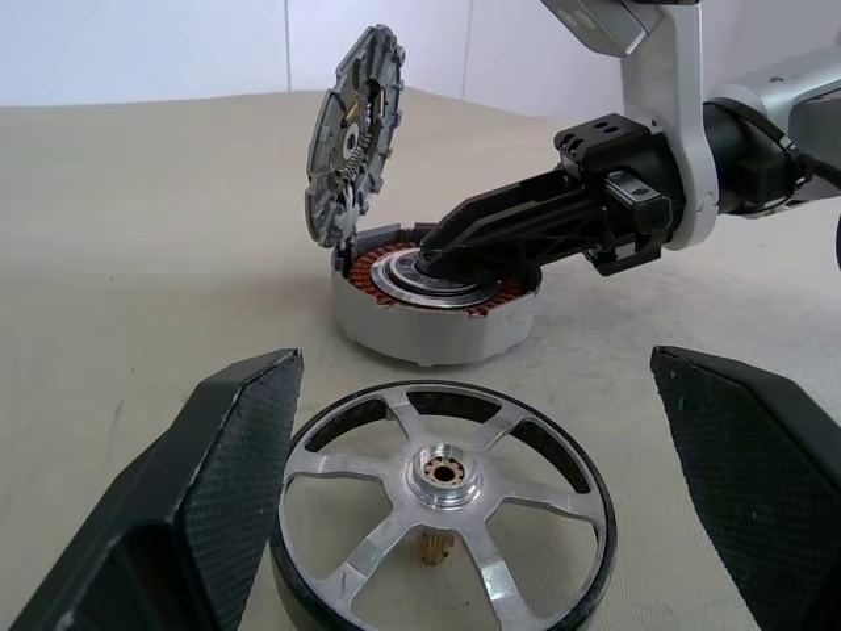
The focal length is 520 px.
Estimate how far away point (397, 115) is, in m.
0.24
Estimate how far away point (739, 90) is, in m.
0.21
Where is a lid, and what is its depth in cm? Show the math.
Location: (358, 121)
Opposite edges: (321, 246), (385, 26)
Apparent span = sqrt((385 - 321)^2 + (246 - 26)^2) = 229 px
Real span: about 8.7 cm
Depth = focal length * real span / apparent span = 520 * 8.7 / 229 = 19.8 cm
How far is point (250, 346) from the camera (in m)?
0.22
